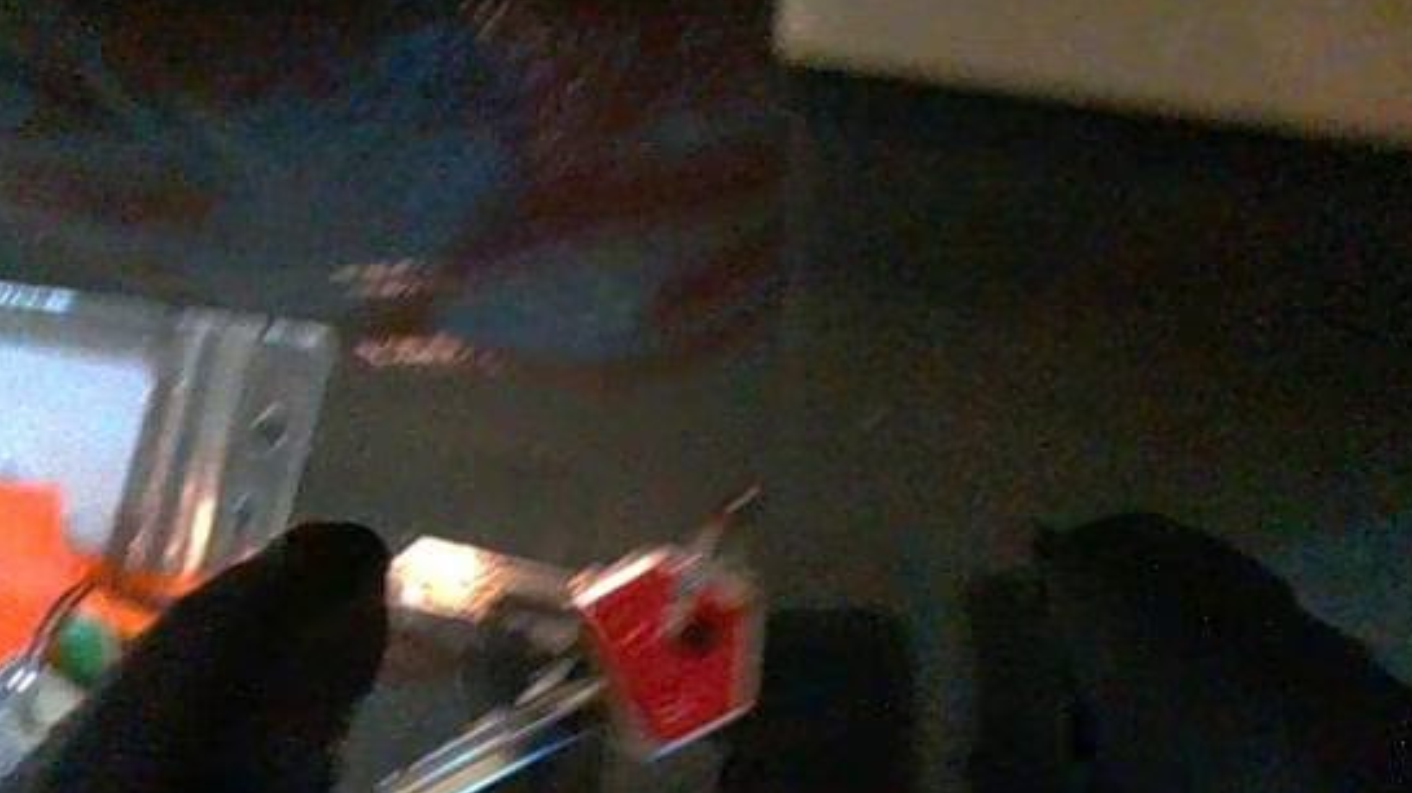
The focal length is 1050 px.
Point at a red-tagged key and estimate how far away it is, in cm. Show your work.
Location: (672, 615)
Endpoints: (604, 670), (760, 616)
Span in pixels = √((760 - 604)² + (670 - 616)²) = 165 px
Physical span ≈ 2.0 cm
Distance from the camera = focal length × physical span / span in pixels = 1050 × 2.0 / 165 = 12.7 cm
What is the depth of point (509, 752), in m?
0.12
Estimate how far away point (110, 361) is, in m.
0.14
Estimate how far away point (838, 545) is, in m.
0.12
